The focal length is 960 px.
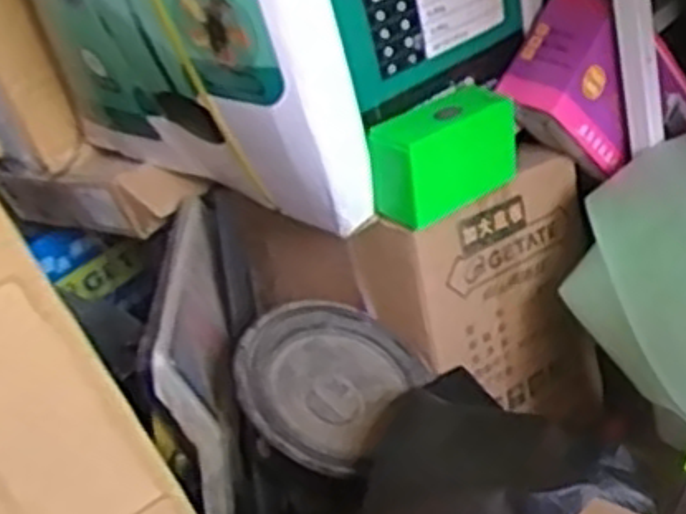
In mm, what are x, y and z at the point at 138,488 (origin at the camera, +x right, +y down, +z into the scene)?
(-146, 177, 810)

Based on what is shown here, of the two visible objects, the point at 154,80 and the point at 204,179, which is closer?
the point at 154,80

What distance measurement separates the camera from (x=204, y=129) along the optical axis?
42.89 inches

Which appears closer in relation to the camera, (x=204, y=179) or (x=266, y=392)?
(x=266, y=392)

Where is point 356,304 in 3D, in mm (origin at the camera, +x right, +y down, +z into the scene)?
(21, 54, 1110)

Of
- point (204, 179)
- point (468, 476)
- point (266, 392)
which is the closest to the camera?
point (468, 476)

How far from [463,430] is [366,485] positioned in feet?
0.324

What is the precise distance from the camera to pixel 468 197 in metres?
1.025

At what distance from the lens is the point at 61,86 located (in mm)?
1293

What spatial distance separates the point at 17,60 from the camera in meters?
1.290

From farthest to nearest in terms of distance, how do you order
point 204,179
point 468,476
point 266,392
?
point 204,179 > point 266,392 > point 468,476

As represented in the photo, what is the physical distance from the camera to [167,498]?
0.811 metres

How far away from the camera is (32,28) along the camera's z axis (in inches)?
49.32

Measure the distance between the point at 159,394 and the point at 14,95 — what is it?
507 millimetres

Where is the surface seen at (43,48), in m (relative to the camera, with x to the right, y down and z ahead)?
(-0.327, -0.243, 1.262)

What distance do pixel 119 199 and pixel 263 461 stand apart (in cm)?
39.9

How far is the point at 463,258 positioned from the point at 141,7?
388mm

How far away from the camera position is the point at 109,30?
1.046m

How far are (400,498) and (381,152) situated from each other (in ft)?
1.106

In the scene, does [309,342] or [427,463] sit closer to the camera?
[427,463]

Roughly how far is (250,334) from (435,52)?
0.335 metres

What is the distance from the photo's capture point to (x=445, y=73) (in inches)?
39.90

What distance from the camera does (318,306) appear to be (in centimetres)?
105.5
